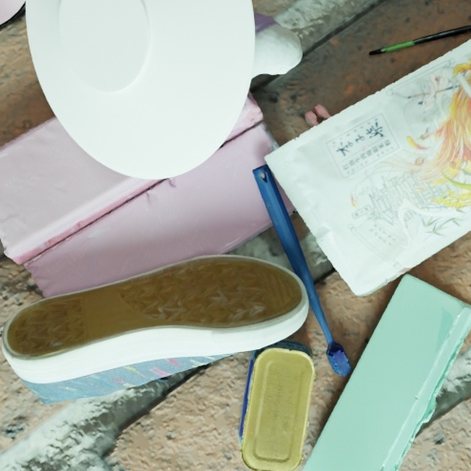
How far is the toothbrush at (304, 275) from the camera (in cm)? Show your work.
Edges: (260, 167), (344, 376)
True size across the view ≈ 18.7 cm
Size in pixels = √((344 − 260)² + (376 − 167)²) = 225 px
Focal length ≈ 870 px
Distance = focal length × true size ÷ size in pixels = 870 × 18.7 ÷ 225 = 72.3 cm
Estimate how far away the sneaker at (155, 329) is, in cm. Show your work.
Edges: (8, 362), (302, 283)
True size across the view ≈ 24.4 cm
Size in pixels = √((302 − 8)² + (362 − 283)²) = 304 px
Distance = focal length × true size ÷ size in pixels = 870 × 24.4 ÷ 304 = 69.8 cm
